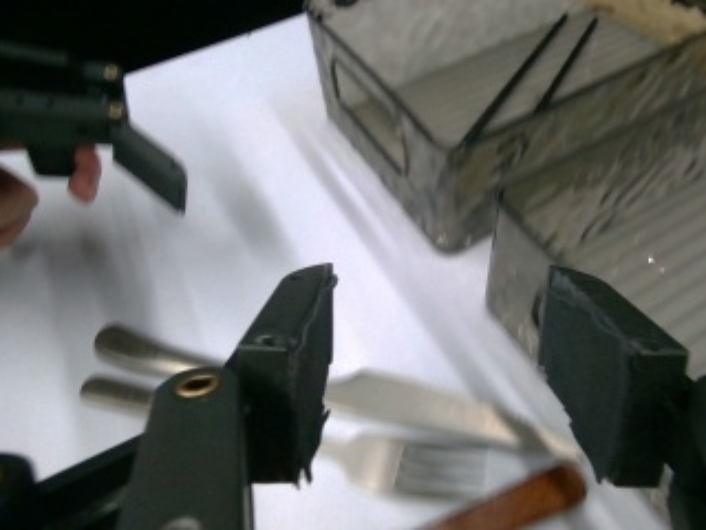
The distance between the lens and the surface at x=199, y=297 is 0.265m.
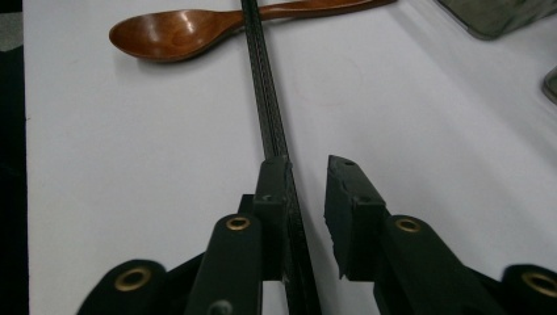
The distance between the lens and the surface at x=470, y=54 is 0.162m.
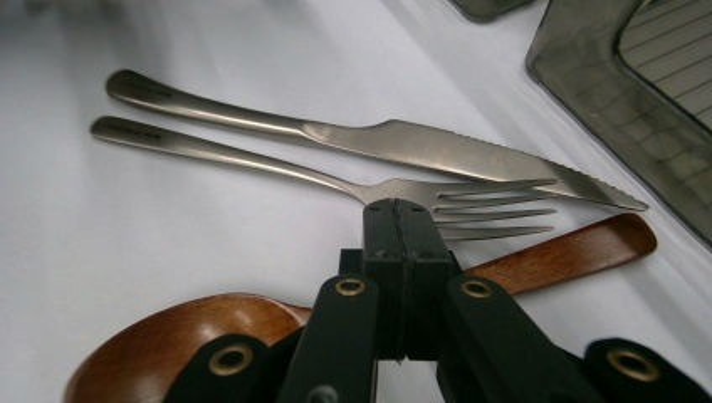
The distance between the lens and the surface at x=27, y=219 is 0.150m.
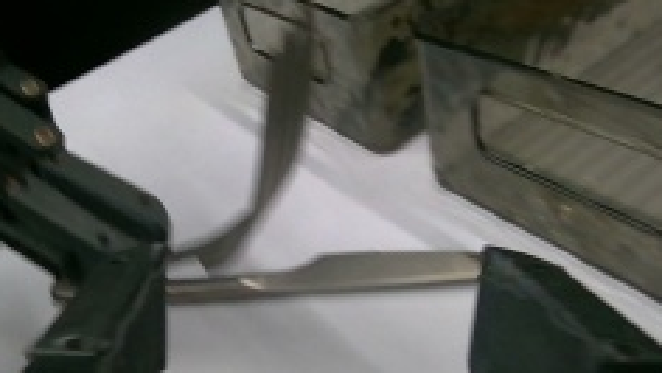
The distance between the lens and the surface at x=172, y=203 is 0.333m.
